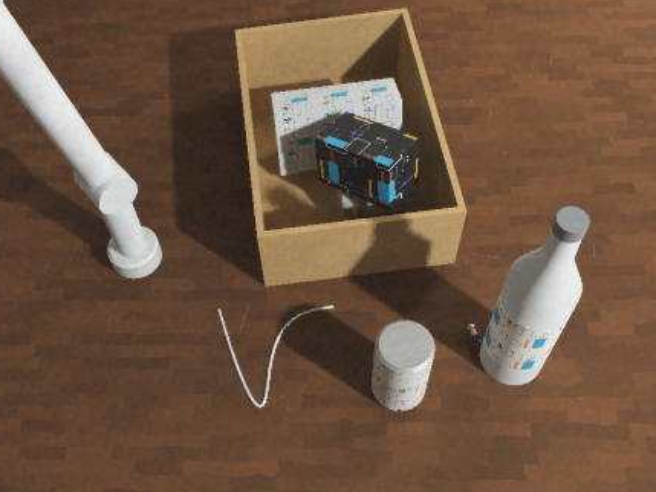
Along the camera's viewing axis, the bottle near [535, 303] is 78.7 cm out.
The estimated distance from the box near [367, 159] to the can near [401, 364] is 27.2 cm.
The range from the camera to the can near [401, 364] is 83.0 cm.
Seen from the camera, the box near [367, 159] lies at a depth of 95.9 cm.
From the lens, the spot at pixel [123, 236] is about 97.1 cm away.
